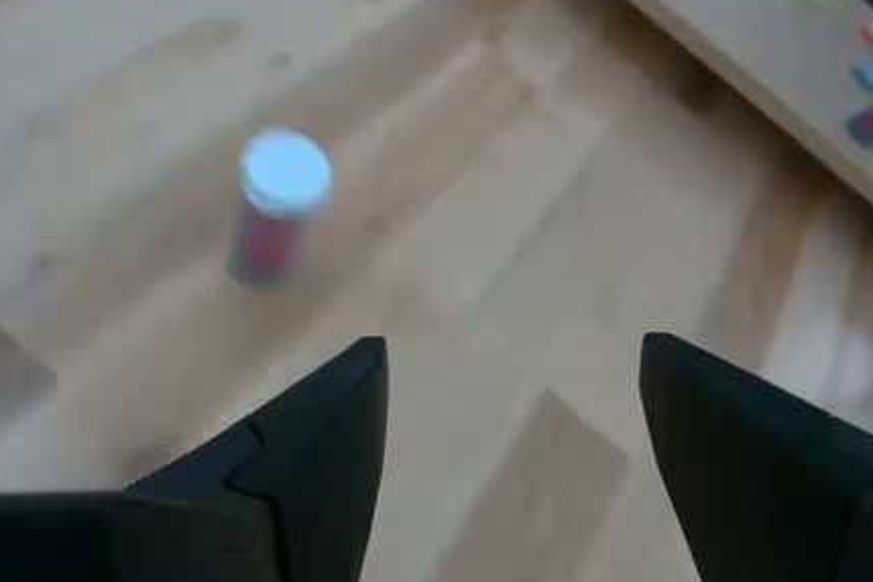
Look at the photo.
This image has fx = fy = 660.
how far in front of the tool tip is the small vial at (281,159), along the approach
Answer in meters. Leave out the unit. 0.10
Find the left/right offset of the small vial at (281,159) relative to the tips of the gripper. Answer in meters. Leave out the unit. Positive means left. +0.06
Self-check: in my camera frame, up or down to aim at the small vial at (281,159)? up
